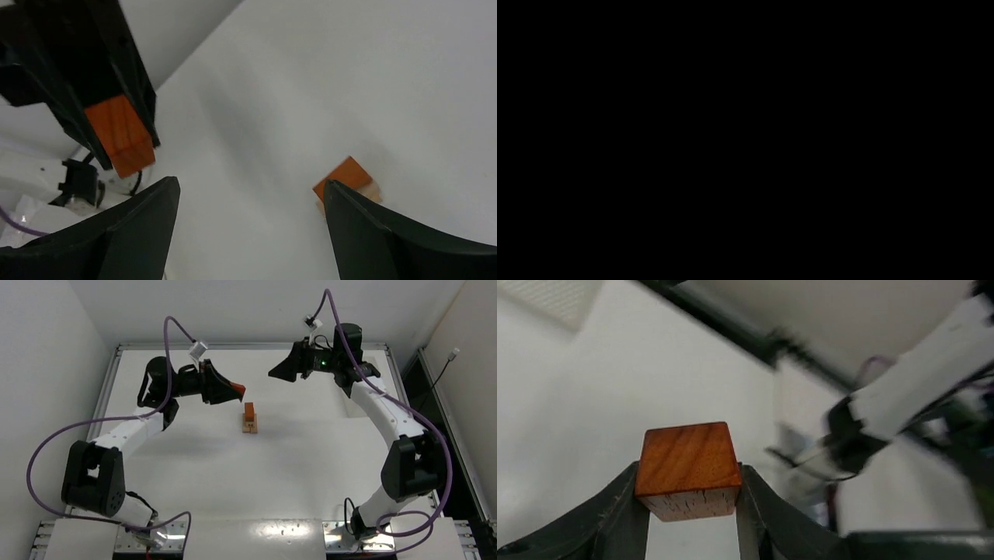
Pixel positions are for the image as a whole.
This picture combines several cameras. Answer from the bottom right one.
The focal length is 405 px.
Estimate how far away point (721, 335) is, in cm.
95.0
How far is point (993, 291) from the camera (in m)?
0.410
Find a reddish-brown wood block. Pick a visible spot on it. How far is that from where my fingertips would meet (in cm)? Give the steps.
Where the fingertips would meet: at (691, 473), depth ~ 14.9 cm
Reddish-brown wood block: at (687, 469), depth ~ 12.3 cm
Forward = object depth - fingertip depth = 12.3 - 14.9 = -2.6 cm
Right of the fingertips ~ 0.0 cm
Down from the fingertips ~ -0.4 cm
Distance = sqrt(forward**2 + right**2 + down**2) = sqrt((-2.6)**2 + 0.0**2 + (-0.4)**2) = 2.6 cm
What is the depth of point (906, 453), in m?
0.951
